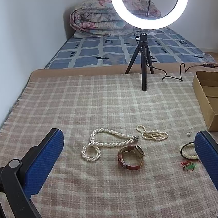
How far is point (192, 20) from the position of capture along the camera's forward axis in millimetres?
1470

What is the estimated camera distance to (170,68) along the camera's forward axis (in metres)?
0.670

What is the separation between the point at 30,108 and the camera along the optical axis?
1.634 feet

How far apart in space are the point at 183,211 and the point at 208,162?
0.243 meters

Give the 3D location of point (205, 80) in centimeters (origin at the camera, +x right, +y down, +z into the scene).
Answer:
(37.6, -10.3, 52.9)

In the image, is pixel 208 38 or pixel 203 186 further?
pixel 208 38

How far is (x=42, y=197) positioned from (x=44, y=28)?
2.668 feet

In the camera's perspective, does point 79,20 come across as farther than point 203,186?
Yes

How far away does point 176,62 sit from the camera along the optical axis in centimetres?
76.0

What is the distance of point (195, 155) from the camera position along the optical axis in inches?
13.06

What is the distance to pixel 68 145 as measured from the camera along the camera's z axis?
38.6 cm

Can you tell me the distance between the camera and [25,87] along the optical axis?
24.04 inches

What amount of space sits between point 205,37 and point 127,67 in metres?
1.621

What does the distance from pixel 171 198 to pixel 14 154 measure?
0.387 meters

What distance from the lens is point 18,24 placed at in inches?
19.43

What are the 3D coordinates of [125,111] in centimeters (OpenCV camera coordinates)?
(5.1, 0.7, 47.5)

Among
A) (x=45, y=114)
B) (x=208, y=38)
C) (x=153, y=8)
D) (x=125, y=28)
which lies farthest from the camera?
(x=208, y=38)

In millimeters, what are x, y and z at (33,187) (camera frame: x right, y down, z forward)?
(-42, 44, 72)

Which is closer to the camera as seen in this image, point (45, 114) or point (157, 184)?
point (157, 184)

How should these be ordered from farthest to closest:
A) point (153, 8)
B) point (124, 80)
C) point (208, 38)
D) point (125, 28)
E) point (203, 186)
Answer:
point (208, 38) → point (125, 28) → point (153, 8) → point (124, 80) → point (203, 186)

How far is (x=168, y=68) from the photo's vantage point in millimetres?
676

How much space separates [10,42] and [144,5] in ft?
3.278

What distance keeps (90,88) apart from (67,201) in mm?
401
